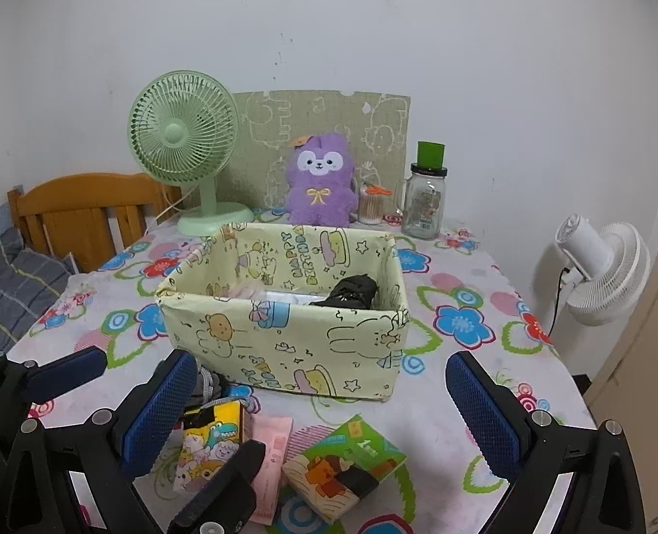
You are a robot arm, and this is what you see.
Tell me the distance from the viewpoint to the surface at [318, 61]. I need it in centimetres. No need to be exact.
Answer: about 55 cm
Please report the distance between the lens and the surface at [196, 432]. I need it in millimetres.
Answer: about 178 mm
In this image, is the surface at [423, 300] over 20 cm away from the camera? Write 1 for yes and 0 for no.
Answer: 1
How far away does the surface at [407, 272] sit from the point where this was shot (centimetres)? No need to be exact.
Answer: about 45 cm
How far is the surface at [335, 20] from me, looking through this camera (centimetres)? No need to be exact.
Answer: about 50 cm
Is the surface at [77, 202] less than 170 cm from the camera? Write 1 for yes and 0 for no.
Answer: 1
